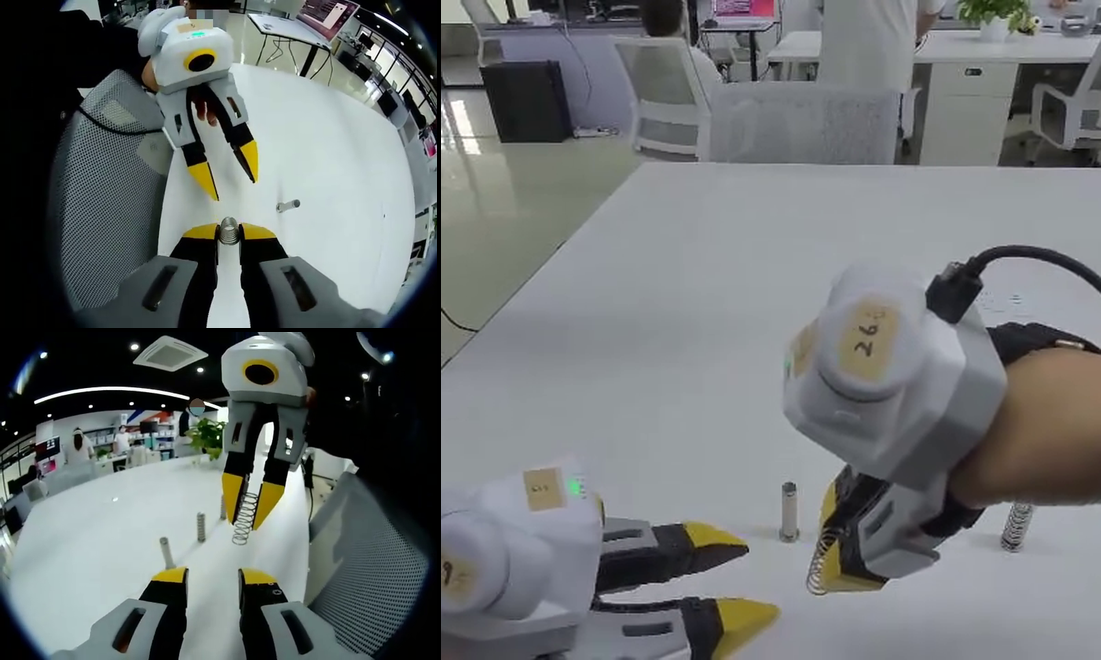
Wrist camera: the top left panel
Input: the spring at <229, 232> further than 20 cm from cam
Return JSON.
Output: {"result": false}
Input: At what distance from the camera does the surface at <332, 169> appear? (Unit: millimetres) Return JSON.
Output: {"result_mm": 255}
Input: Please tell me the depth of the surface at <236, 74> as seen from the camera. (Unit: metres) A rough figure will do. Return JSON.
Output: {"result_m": 0.37}
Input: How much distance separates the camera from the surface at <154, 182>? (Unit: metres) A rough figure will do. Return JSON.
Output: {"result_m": 0.24}
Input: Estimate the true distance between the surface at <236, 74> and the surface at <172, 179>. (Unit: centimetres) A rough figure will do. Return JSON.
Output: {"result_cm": 34}
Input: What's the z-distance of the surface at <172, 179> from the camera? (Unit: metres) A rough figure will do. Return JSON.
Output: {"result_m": 0.24}
